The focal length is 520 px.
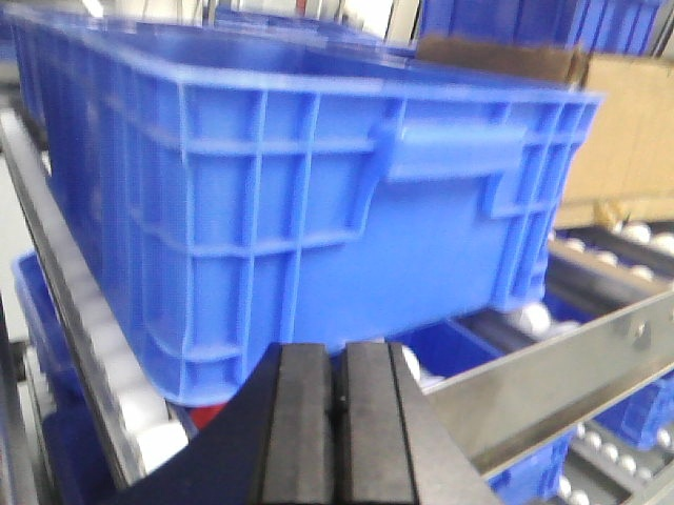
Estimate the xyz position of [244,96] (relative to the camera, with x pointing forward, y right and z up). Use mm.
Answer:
(227, -35, 58)

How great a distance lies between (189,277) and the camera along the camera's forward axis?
0.25 m

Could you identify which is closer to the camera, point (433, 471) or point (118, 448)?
point (433, 471)

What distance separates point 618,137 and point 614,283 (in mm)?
229

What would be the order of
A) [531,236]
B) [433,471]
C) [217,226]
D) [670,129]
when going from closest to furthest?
1. [433,471]
2. [217,226]
3. [531,236]
4. [670,129]

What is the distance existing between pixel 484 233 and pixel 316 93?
0.19 metres

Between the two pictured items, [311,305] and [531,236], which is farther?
[531,236]

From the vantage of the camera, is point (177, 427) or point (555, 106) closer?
point (177, 427)

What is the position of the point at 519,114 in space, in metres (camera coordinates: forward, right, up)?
(0.339, 0.126, 0.075)

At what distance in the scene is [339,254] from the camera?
29.0 cm

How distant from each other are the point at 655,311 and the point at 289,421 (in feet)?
1.46

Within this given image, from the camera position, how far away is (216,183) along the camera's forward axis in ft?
0.77

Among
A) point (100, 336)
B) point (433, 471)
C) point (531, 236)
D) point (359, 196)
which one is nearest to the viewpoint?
point (433, 471)

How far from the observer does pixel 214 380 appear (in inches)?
10.74

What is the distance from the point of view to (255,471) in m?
0.07

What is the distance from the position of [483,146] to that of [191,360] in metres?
0.20

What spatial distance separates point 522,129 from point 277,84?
0.17m

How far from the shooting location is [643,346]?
440mm

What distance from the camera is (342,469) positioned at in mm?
74

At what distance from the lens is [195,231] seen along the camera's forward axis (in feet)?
0.80

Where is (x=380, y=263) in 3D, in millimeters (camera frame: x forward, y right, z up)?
(314, 34, -21)

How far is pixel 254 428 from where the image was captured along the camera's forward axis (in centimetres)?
8.2

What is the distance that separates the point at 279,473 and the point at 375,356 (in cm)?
3.7
